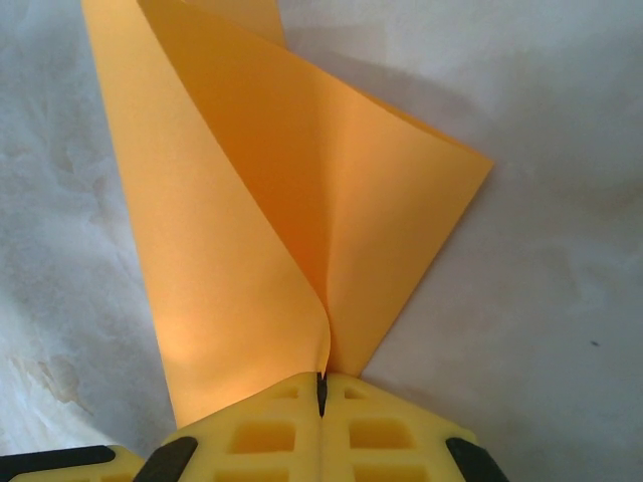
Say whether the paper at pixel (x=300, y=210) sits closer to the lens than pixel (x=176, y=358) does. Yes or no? Yes
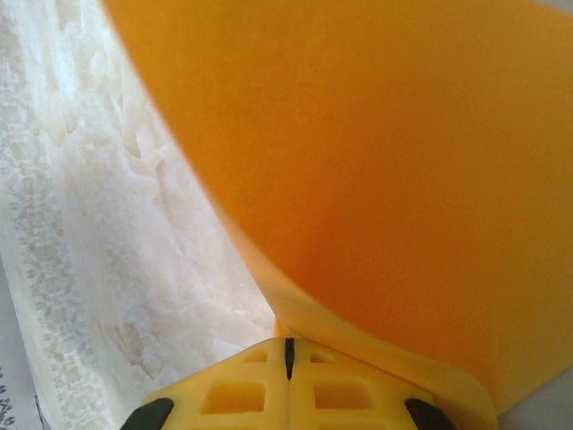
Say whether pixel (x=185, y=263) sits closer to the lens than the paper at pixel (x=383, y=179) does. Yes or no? No
